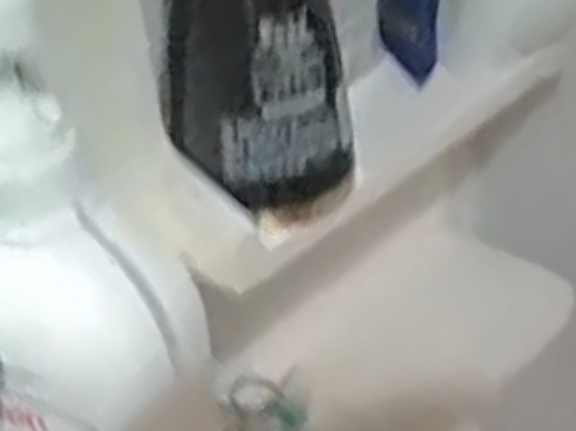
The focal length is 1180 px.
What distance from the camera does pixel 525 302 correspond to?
1.993 ft

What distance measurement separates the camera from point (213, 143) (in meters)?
0.375

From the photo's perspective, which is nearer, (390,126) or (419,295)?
(390,126)

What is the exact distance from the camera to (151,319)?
35.3 cm

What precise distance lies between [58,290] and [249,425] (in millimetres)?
207

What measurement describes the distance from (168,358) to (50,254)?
0.156ft

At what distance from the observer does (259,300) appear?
633mm

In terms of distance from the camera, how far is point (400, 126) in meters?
0.466

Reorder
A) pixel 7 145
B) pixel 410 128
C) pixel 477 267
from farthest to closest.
pixel 477 267
pixel 410 128
pixel 7 145

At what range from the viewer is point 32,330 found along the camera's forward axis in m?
0.348

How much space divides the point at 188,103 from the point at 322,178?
4.9 cm

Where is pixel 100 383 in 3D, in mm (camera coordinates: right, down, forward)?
(-56, 50, 353)

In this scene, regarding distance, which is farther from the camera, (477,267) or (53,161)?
(477,267)

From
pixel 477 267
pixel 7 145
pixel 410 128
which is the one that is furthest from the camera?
pixel 477 267

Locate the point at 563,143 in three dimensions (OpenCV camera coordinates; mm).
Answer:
(152, -40, 647)

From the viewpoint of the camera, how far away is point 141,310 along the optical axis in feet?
1.152

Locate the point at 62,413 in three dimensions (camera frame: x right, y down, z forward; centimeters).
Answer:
(-6.8, 6.0, 35.6)

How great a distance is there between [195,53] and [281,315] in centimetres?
28.4

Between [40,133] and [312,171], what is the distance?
8.7 cm

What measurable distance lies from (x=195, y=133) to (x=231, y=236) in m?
0.034

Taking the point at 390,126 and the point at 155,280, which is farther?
the point at 390,126

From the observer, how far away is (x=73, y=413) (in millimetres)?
355

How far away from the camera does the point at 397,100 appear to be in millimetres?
466
